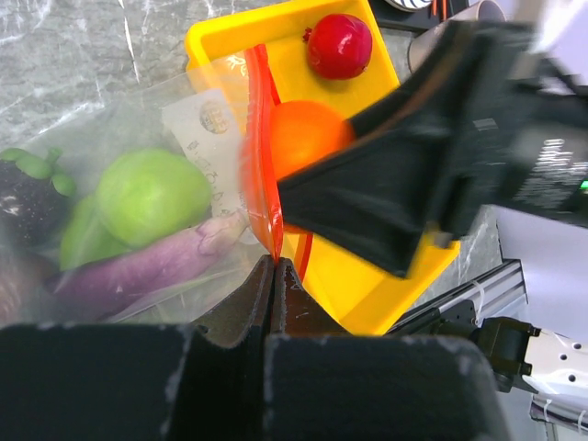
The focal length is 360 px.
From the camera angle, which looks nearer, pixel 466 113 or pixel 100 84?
pixel 466 113

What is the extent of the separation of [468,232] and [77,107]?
1.076ft

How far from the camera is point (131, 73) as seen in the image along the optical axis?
1.117 ft

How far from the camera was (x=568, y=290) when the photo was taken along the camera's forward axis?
0.661 m

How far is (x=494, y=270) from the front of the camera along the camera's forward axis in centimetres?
68.9

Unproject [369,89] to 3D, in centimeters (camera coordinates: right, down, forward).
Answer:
(10.2, -17.6, 47.2)

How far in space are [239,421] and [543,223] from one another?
77.2 cm

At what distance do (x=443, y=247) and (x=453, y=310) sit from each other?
18.32 inches

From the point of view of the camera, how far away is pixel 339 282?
1.516 ft

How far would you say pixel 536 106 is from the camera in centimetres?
14.6

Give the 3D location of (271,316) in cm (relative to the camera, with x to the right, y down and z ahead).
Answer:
(-0.5, 2.3, 8.8)

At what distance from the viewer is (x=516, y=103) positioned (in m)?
0.129

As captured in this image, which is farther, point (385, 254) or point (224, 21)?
point (224, 21)

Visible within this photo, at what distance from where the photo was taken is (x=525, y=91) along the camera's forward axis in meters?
0.130

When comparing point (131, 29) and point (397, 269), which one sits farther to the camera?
point (131, 29)

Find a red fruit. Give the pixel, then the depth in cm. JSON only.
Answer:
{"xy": [339, 44], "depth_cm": 40.2}

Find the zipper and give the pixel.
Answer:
[259, 156]

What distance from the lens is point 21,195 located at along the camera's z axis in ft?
0.878

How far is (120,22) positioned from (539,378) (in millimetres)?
576
